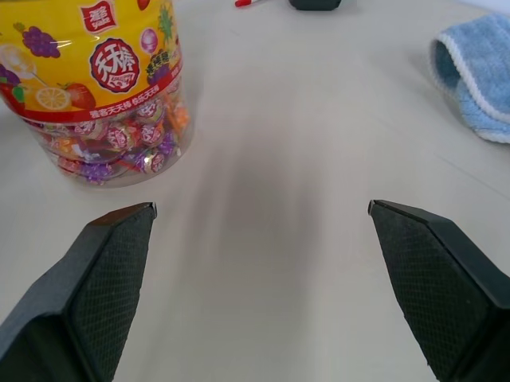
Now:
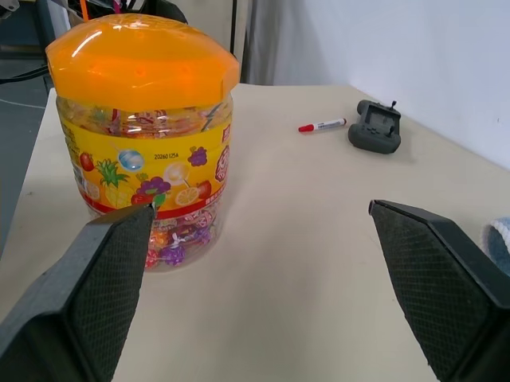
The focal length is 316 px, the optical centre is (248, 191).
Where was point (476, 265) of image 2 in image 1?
on the gripper
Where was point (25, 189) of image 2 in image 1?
out of view
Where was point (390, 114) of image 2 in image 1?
out of view
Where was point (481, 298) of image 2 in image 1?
on the gripper
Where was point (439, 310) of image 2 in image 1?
on the gripper
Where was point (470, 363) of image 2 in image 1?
on the gripper
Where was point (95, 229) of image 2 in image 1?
on the gripper
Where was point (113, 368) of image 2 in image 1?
on the gripper
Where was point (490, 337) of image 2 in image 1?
on the gripper
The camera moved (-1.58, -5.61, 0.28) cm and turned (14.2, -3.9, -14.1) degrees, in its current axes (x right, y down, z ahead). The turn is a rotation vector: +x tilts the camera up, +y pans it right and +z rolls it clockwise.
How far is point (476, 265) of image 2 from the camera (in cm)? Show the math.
Match in image 1: it moves with the camera, so can't triangulate
Depth ≈ 6.3 cm
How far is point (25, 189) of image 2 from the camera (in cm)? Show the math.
Match in image 1: out of view, so can't triangulate
Depth ≈ 37.2 cm
